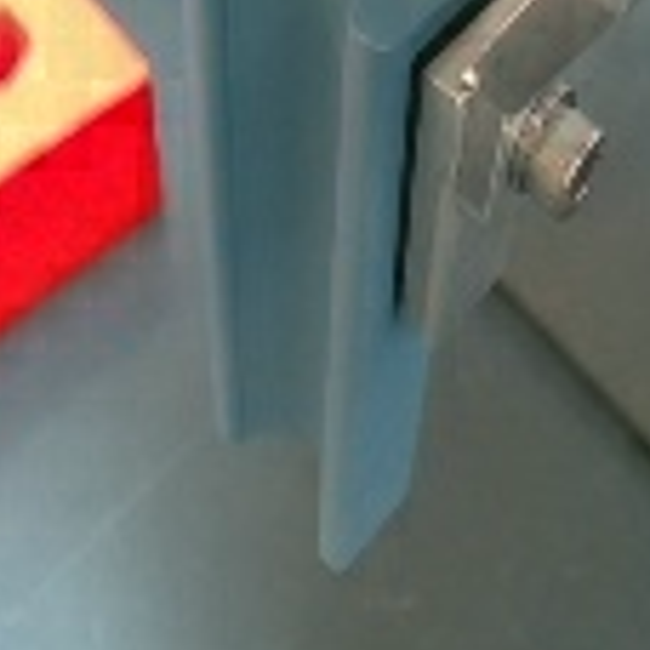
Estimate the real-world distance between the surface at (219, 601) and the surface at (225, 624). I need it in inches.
0.2 in

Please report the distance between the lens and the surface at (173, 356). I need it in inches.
12.0 in

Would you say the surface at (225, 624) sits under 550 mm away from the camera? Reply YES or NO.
YES

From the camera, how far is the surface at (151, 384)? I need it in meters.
0.300 m

